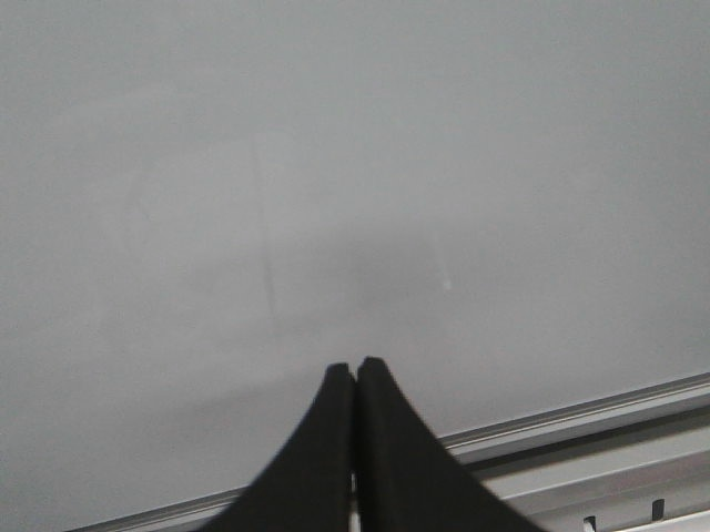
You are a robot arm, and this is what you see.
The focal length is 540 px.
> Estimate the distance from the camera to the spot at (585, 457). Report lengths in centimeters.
approx. 30.2 cm
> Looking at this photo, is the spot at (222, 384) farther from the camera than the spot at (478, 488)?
yes
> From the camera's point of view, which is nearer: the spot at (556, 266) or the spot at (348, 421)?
the spot at (348, 421)
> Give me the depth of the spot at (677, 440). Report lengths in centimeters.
approx. 29.3 cm
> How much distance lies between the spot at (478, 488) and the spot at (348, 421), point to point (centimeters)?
approx. 2.5 cm
